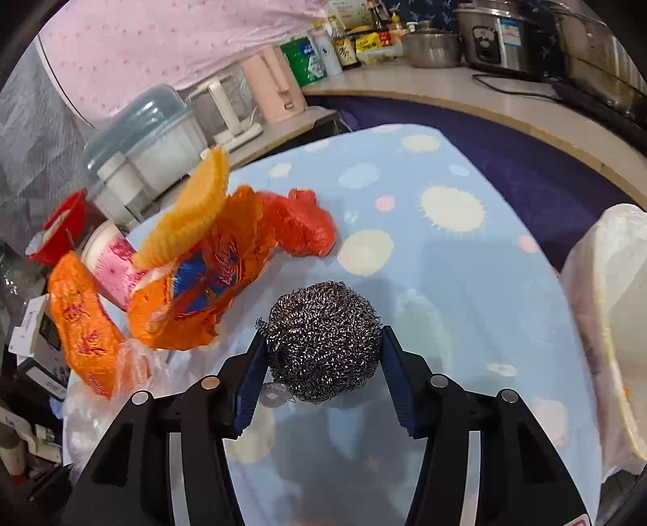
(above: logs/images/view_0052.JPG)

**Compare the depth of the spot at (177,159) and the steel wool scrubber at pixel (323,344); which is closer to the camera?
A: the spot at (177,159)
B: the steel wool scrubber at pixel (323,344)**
B

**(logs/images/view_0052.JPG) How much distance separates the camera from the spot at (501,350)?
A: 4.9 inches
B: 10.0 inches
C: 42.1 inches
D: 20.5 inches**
A

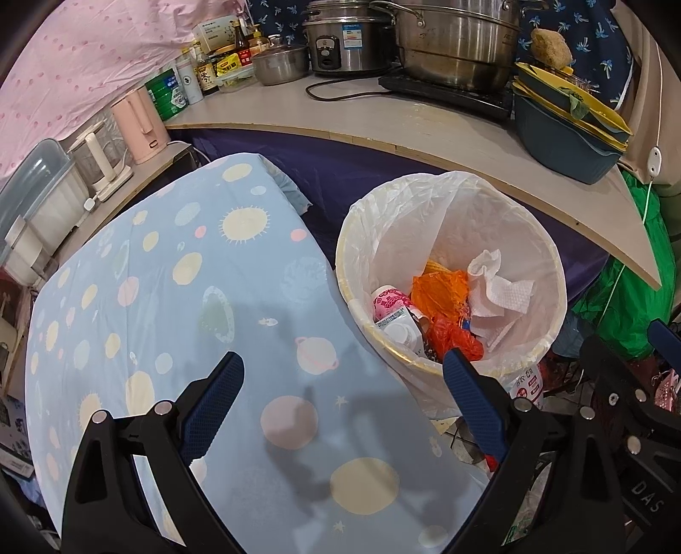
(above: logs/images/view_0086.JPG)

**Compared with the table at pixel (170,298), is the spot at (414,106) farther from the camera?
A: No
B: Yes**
B

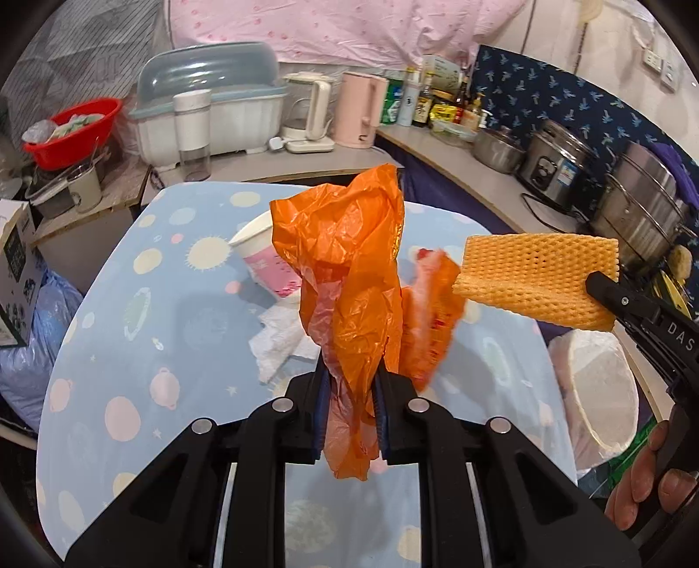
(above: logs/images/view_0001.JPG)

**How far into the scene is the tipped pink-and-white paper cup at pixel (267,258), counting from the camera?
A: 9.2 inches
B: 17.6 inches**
A

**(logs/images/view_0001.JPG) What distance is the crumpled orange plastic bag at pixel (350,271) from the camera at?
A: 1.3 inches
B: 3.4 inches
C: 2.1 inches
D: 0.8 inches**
B

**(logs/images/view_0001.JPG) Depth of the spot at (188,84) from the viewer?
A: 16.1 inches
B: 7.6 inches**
A

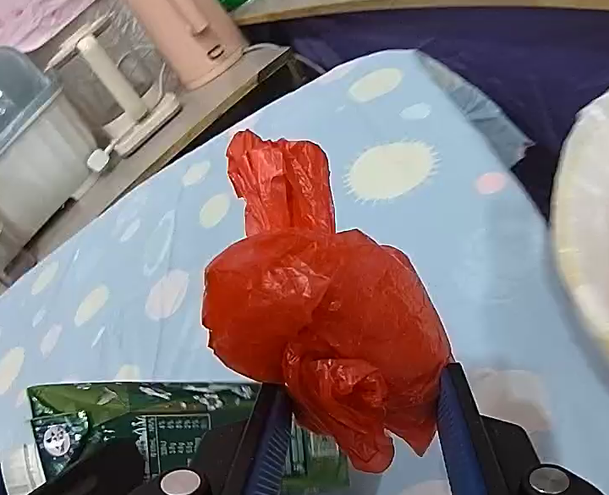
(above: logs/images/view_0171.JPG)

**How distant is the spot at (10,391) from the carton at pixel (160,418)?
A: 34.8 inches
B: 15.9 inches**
B

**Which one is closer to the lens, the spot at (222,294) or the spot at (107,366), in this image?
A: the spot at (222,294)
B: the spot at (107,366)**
A

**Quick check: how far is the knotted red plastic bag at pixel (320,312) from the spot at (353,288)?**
0.4 inches

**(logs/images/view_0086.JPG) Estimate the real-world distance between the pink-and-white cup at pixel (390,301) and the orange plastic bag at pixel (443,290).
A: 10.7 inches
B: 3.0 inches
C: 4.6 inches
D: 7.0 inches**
B

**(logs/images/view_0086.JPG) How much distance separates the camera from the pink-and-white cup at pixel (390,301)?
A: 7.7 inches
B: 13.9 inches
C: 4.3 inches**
B

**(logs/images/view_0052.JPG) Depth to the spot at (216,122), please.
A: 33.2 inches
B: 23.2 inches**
B

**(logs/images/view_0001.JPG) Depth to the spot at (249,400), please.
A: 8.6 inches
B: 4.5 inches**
A

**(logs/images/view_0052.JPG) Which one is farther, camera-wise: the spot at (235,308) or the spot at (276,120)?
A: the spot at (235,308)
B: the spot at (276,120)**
B

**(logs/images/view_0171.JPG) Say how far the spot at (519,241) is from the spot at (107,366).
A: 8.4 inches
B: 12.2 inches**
B

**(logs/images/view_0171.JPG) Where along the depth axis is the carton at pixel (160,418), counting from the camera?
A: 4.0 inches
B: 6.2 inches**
B

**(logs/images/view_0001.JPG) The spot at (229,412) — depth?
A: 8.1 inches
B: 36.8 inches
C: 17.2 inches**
A

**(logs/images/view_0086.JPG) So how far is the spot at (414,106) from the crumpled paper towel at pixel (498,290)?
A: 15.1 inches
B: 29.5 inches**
A

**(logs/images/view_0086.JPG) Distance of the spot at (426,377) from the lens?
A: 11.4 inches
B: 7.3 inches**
B

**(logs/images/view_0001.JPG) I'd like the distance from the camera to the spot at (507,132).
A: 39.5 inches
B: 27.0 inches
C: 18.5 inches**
B

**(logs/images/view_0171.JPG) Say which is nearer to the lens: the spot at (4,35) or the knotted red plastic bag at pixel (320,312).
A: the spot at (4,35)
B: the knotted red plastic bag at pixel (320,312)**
B

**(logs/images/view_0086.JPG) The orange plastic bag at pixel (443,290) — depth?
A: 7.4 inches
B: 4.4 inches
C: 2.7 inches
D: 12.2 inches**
D

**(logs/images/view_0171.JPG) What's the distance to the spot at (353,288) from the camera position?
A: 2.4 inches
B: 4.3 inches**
B

